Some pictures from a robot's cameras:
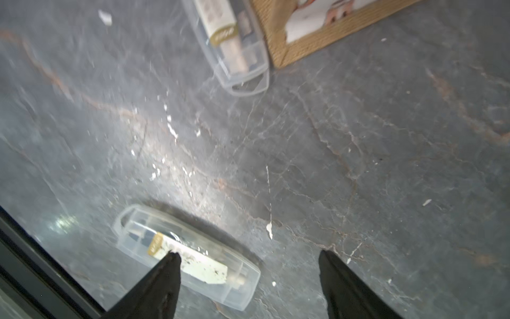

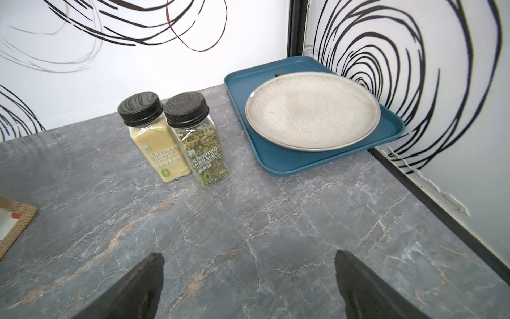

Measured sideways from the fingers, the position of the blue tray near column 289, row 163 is 5.2 cm right.
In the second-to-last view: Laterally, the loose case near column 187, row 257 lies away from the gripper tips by 5.6 cm left.
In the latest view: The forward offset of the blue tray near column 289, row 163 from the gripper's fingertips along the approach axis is 15.2 cm.
